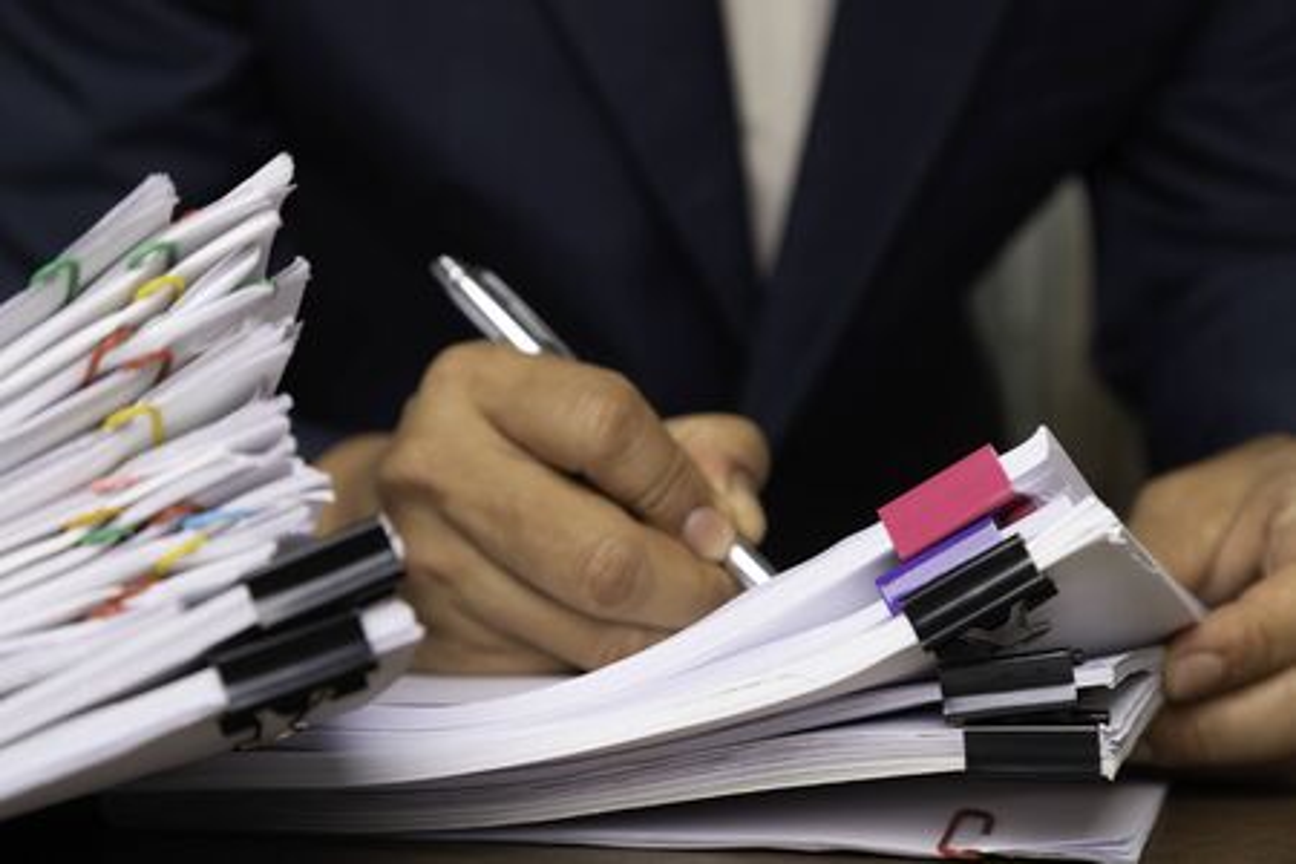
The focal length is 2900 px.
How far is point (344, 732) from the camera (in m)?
0.781
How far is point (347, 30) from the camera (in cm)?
118.2
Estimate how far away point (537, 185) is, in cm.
120.5
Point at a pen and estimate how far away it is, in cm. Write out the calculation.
Location: (545, 341)
Edges: (442, 257), (767, 580)
Size in pixels = sqrt((767 - 442)^2 + (580 - 257)^2) = 458 px
Real size: about 14.8 cm
Depth = focal length * real size / size in pixels = 2900 * 14.8 / 458 = 93.7 cm
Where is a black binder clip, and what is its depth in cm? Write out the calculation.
Location: (329, 574)
Edges: (254, 597), (398, 551)
Size in pixels = sqrt((398 - 254)^2 + (597 - 551)^2) = 151 px
Real size: about 3.4 cm
Depth = focal length * real size / size in pixels = 2900 * 3.4 / 151 = 65.3 cm
